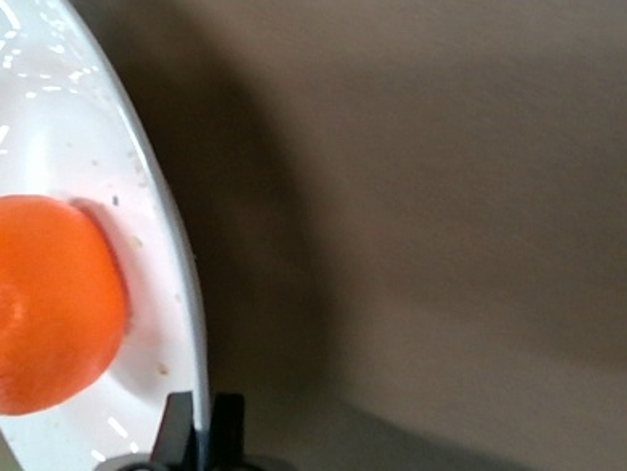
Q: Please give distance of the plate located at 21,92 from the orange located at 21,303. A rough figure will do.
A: Around 8 cm.
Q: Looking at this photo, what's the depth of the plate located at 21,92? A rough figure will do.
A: 21 cm or so.
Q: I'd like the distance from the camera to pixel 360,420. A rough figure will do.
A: About 16 cm from the camera.
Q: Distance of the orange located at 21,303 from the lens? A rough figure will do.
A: About 18 cm from the camera.
